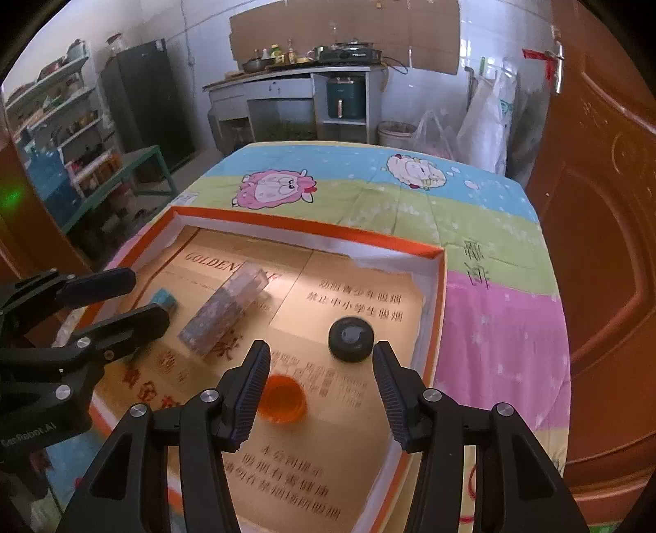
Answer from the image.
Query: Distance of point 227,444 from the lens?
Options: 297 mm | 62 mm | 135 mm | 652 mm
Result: 62 mm
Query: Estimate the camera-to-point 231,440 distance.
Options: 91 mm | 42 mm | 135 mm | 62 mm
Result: 62 mm
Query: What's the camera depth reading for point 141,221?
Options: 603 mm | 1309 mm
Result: 1309 mm
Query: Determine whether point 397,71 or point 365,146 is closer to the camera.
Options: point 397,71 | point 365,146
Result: point 365,146
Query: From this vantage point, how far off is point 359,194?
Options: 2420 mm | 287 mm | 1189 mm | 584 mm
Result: 287 mm
